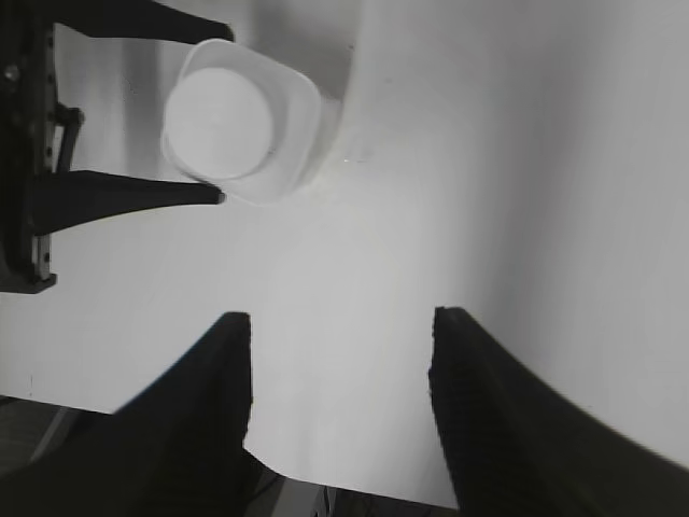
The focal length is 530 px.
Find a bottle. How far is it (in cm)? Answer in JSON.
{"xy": [297, 119], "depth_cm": 20.3}
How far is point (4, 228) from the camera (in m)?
0.20
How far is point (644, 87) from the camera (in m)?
0.28
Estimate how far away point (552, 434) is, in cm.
7.2
